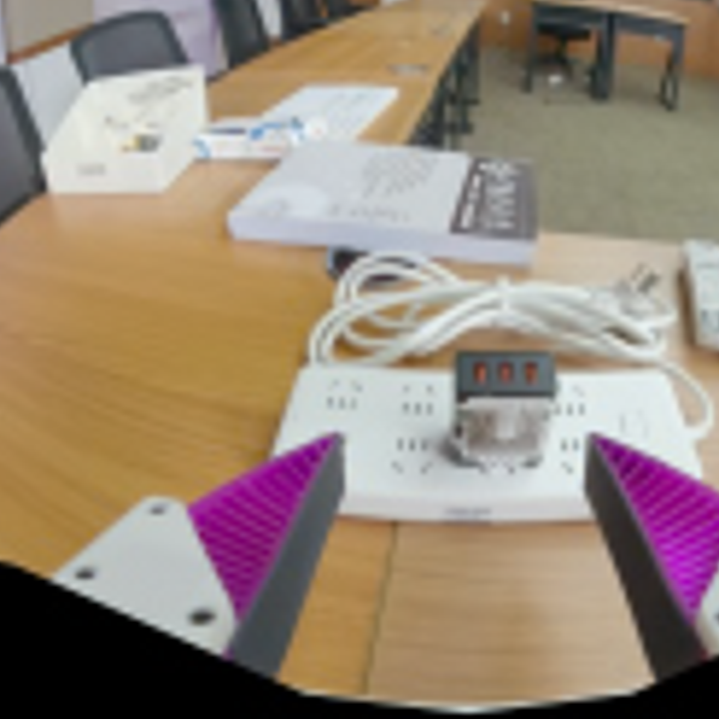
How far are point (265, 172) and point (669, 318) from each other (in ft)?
1.573

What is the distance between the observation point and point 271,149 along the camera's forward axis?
1.936ft

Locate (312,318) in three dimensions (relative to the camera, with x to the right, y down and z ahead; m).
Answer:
(-0.035, -0.030, 0.385)

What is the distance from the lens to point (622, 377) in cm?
27.4

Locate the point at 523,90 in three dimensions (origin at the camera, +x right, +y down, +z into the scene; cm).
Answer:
(117.6, -198.5, 328.5)

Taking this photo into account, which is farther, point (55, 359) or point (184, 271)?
point (184, 271)

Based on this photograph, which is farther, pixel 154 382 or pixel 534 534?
pixel 154 382

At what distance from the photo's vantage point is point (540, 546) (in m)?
0.236

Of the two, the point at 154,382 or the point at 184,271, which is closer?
the point at 154,382

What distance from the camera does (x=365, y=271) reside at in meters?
0.365

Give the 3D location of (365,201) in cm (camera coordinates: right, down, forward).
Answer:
(0.3, -14.6, 46.3)

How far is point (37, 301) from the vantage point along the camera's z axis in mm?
421

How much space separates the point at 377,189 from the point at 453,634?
399 mm

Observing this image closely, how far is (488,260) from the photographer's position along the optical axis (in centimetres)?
41.3

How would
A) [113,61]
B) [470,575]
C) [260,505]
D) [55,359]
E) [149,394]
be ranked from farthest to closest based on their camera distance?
[113,61] > [55,359] > [149,394] > [470,575] > [260,505]

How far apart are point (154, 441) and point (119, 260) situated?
9.34 inches

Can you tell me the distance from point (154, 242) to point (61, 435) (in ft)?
0.800

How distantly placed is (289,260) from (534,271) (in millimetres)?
212

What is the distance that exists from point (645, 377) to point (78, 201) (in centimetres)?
65.7

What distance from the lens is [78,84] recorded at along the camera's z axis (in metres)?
2.342

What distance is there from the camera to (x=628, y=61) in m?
4.058

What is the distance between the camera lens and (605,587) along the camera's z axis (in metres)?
0.212

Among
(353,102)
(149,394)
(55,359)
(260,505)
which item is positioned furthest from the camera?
(353,102)
